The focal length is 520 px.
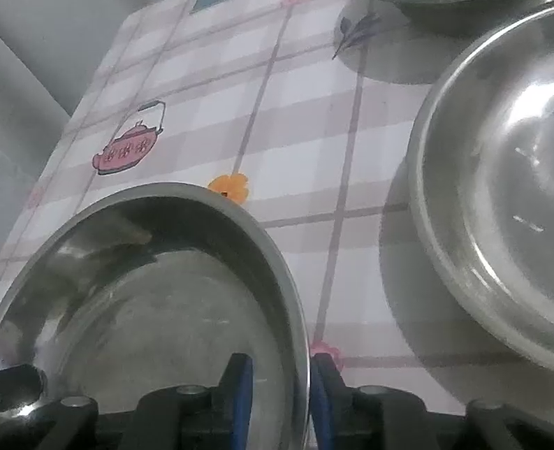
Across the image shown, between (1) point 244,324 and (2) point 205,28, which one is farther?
(2) point 205,28

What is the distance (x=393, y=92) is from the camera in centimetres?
29.1

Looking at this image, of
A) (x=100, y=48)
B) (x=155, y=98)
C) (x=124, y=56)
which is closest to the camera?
(x=155, y=98)

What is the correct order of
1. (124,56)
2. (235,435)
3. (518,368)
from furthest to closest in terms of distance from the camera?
(124,56) > (518,368) > (235,435)

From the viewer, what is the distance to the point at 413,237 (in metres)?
0.23

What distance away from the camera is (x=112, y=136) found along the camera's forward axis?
432 mm

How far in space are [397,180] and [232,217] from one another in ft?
0.32

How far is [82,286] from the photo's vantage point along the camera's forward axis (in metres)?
0.23

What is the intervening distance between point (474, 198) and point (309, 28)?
0.747 feet

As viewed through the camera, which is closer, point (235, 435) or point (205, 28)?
point (235, 435)

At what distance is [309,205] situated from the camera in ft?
0.89

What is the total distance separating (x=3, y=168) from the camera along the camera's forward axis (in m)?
1.21

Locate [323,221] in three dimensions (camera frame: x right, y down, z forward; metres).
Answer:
(0.023, -0.002, 0.259)

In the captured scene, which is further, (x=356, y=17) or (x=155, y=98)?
(x=155, y=98)

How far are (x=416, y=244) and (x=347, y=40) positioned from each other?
0.18 m

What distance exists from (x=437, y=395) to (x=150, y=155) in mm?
276

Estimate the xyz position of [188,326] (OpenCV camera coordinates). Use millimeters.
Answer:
(-35, 40, 204)

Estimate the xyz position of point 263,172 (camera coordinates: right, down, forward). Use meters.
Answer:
(-0.008, -0.030, 0.303)

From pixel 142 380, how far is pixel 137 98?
315 mm

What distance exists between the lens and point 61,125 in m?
1.40

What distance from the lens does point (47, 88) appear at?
137.3cm

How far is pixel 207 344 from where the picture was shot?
0.19 m

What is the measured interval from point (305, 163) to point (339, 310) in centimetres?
9.8
